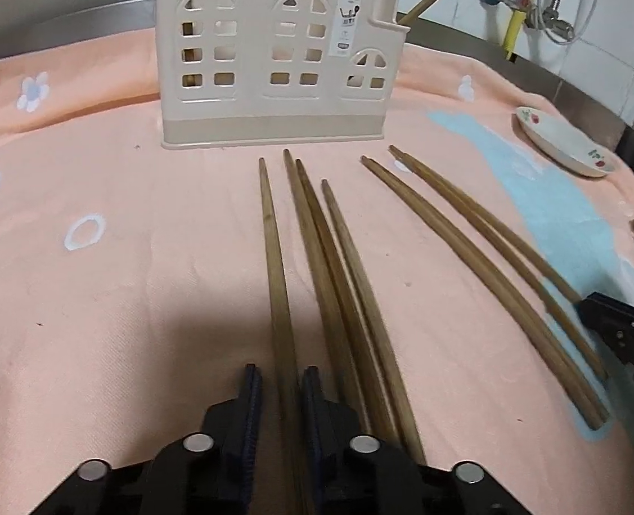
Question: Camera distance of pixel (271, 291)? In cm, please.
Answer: That's 15.4 cm.

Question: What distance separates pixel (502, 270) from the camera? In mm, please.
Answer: Depth: 196 mm.

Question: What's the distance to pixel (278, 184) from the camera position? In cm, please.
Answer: That's 21.7 cm.

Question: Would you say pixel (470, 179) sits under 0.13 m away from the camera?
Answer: No.

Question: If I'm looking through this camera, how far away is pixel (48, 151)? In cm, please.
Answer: Approximately 22.3 cm.

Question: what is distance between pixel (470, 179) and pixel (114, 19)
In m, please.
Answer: roughly 0.379 m

